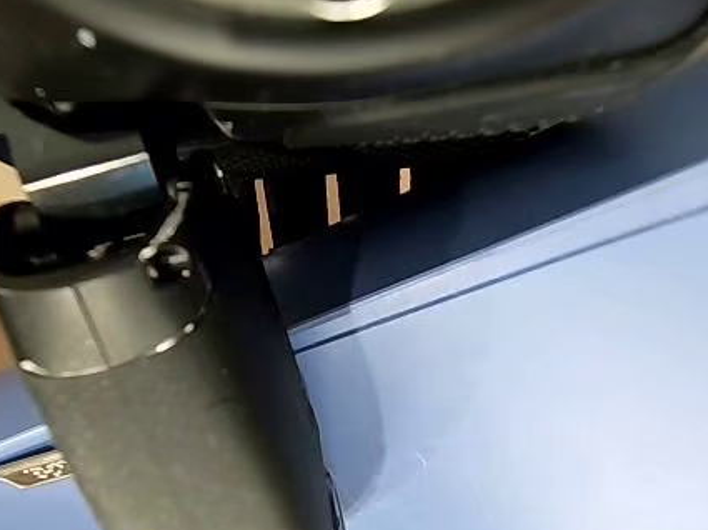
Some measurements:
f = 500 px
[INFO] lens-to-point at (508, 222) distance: 7.2 centimeters
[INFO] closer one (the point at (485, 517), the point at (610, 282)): The point at (610, 282)
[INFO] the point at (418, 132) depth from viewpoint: 6.4 centimeters
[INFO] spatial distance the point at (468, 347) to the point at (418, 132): 3.6 centimeters
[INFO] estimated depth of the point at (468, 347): 8.2 centimeters
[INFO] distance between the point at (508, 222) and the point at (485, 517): 7.2 centimeters
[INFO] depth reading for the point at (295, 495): 6.5 centimeters
